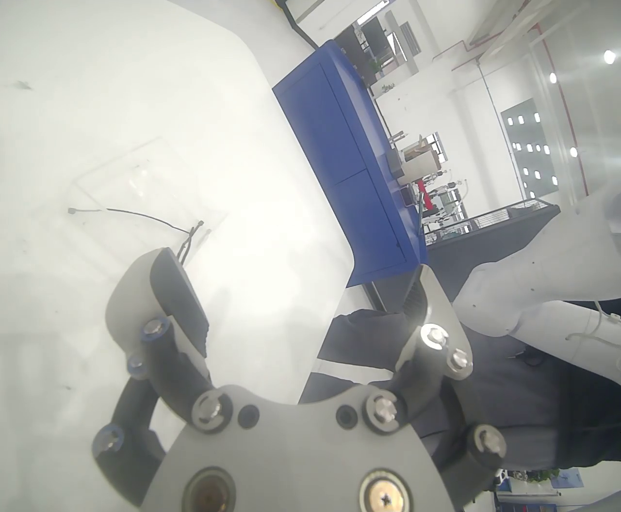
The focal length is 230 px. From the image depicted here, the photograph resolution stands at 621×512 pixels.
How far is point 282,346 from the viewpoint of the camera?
0.300 metres

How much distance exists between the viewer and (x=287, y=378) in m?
0.288

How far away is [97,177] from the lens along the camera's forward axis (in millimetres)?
189

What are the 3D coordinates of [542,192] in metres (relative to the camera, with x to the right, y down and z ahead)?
(5.438, -1.428, 4.867)

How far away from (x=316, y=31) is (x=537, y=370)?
502.2 cm

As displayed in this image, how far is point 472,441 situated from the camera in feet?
0.200

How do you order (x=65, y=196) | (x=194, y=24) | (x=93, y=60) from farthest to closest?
(x=194, y=24) > (x=93, y=60) > (x=65, y=196)

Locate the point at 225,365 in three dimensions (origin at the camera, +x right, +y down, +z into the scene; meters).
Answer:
(-0.076, 0.110, 0.229)

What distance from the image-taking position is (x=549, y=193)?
4.806m

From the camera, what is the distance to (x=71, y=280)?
15.5cm

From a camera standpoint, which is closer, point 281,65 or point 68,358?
point 68,358

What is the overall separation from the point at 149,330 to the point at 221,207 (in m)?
0.243

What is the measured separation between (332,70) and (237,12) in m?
2.531

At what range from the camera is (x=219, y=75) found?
0.379 meters

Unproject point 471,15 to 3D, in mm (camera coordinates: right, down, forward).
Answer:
(3468, -4921, 4158)

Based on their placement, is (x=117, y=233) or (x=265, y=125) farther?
(x=265, y=125)

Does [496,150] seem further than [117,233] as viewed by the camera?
Yes

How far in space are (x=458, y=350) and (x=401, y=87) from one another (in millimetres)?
7152

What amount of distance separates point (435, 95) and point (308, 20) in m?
3.584

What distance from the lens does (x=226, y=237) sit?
286mm

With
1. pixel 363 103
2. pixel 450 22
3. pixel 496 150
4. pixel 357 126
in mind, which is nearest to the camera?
pixel 357 126

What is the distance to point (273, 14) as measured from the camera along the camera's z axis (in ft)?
9.555

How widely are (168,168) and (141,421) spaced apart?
0.253 meters
